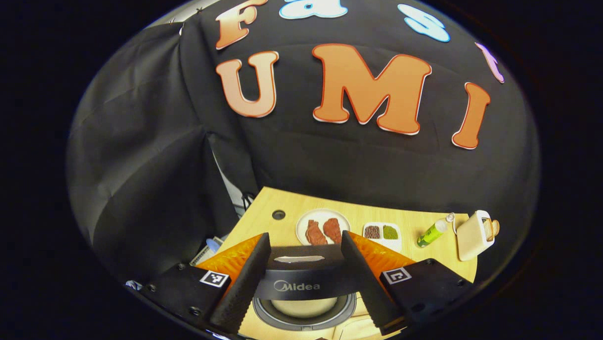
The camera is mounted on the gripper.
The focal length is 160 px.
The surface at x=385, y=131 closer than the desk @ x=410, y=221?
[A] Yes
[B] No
[A]

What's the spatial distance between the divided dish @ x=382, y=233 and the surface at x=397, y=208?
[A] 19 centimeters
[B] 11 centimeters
[A]

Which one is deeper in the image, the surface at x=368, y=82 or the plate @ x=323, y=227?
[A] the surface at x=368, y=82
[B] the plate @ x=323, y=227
[B]

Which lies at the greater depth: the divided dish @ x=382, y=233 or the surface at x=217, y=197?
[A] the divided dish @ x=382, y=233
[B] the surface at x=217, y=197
[B]

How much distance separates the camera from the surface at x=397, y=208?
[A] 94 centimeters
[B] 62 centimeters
[B]

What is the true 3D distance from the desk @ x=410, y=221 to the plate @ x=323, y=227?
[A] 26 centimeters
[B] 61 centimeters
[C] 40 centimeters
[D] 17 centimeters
[C]

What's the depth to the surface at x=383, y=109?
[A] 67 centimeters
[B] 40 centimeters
[B]

